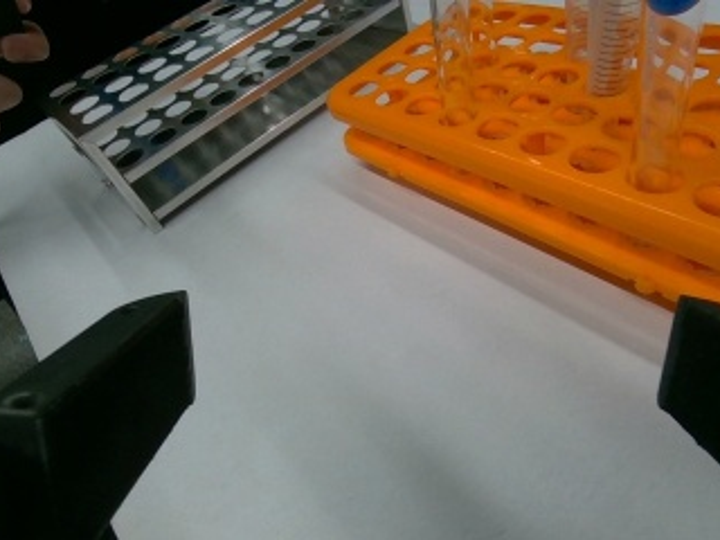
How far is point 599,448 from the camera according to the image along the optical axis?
0.158 metres

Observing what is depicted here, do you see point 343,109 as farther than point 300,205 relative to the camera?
No

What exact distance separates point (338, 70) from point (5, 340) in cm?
142.1

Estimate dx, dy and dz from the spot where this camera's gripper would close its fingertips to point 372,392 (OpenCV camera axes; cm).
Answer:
(-0.7, 4.3, 8.5)

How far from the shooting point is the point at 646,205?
15.8cm

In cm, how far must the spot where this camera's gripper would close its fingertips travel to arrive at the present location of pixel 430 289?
11.3

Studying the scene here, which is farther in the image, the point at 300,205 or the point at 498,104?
the point at 300,205

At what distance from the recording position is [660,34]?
0.123 m

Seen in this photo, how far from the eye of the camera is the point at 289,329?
0.232 meters

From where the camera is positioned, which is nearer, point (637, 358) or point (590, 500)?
point (590, 500)

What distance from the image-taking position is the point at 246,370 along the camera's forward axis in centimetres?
22.4

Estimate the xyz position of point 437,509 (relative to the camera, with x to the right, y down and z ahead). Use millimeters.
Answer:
(26, 79, 161)

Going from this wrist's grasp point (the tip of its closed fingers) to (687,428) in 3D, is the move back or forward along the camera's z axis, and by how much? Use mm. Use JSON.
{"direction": "back", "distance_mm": 29}

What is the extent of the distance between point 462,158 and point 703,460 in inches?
5.46

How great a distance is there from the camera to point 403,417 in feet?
0.610

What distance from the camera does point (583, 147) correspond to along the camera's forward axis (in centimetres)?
18.6

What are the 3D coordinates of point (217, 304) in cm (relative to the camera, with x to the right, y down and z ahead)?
(-7.4, 1.8, 25.7)

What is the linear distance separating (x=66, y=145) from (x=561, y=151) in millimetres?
435

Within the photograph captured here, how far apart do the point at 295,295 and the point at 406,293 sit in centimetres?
5.6

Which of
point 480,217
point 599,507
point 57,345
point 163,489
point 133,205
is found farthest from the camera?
point 133,205

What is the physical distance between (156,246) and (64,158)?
0.645 ft

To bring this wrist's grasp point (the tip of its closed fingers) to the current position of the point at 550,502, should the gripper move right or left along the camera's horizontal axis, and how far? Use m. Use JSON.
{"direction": "right", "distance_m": 0.048}

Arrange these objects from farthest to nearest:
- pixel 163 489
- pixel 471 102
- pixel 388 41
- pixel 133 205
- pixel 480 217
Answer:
pixel 388 41
pixel 133 205
pixel 480 217
pixel 471 102
pixel 163 489

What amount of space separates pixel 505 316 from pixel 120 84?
26.1cm

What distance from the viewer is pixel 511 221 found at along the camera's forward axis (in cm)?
21.2

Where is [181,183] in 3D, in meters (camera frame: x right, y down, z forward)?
(-0.115, -0.056, 0.318)

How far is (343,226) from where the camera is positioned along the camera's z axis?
0.885 ft
